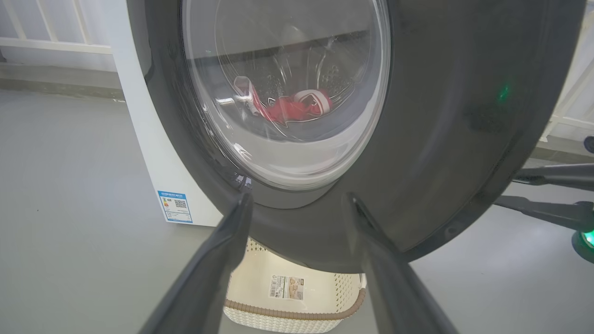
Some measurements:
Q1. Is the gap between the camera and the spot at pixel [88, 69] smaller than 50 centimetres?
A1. No.

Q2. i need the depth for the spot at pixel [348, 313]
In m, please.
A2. 0.368 metres.

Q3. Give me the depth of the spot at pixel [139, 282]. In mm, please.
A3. 502 millimetres.

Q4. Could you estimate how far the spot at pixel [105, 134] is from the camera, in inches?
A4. 38.4 inches.

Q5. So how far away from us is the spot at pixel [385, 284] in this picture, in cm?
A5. 6.3 centimetres.

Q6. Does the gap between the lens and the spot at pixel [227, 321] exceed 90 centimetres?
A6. No.

